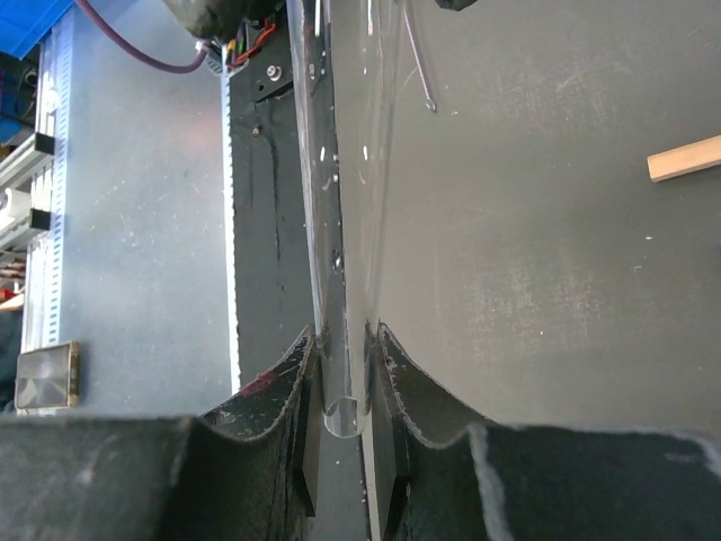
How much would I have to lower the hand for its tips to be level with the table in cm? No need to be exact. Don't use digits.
Fourteen centimetres.

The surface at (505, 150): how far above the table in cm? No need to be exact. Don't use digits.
Zero centimetres.

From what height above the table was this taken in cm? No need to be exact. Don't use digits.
Twenty-seven centimetres.

